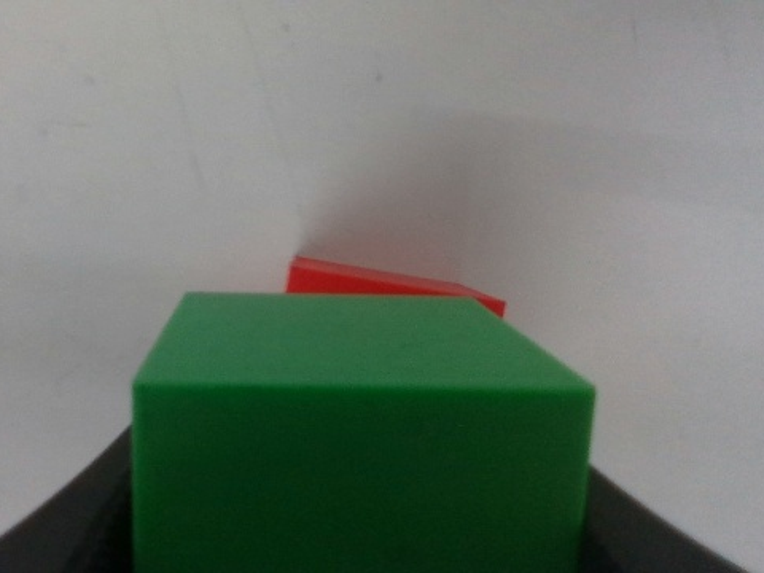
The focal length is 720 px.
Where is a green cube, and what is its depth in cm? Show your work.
Position in the image: (362, 424)
Edges: (132, 432), (589, 432)
Size in pixels = 589 − 132 = 457 px
Physical size ≈ 5.7 cm
Distance from the camera = focal length × physical size / size in pixels = 720 × 5.7 / 457 = 9.0 cm
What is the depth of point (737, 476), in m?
0.216
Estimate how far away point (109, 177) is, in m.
0.207
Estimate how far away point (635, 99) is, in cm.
20.4
